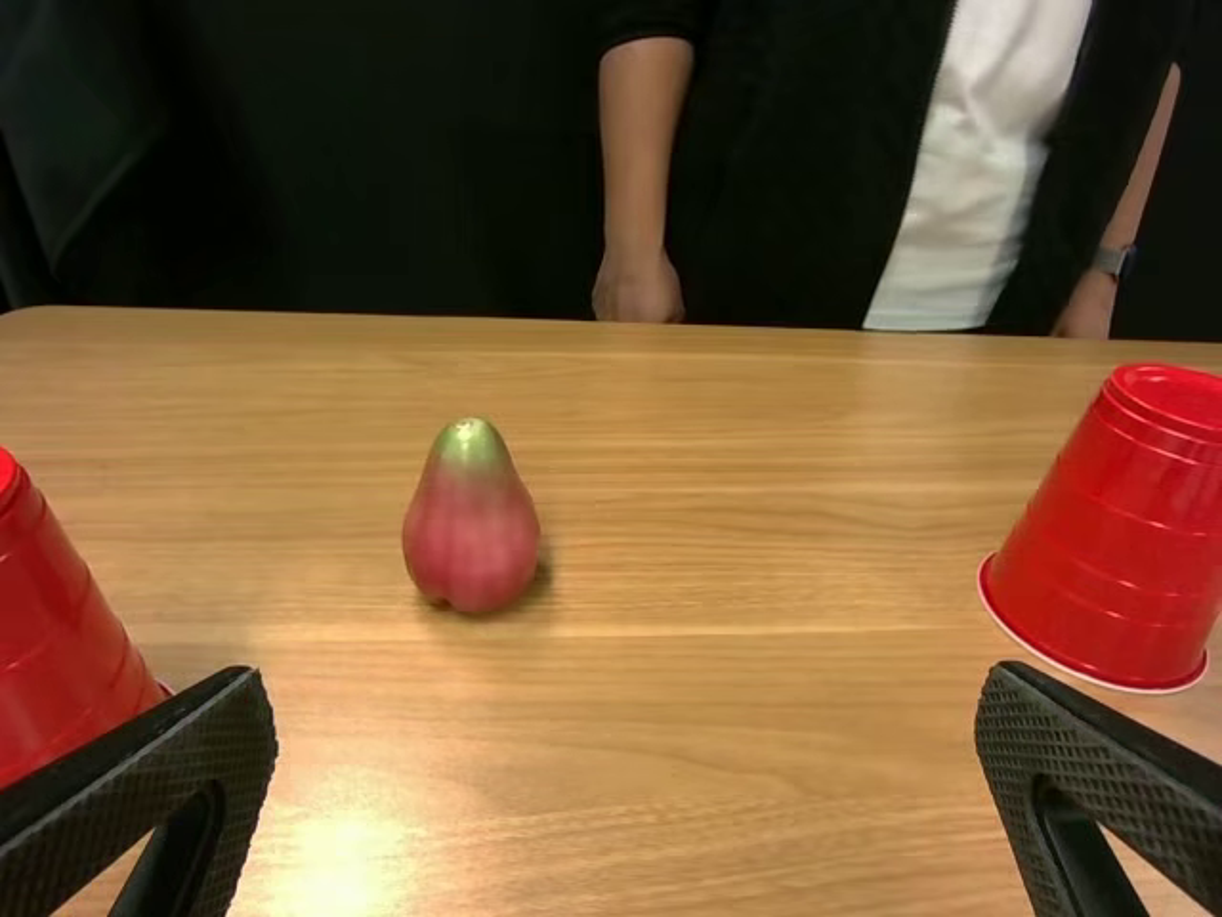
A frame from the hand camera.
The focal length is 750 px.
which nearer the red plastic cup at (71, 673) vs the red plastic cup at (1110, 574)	the red plastic cup at (71, 673)
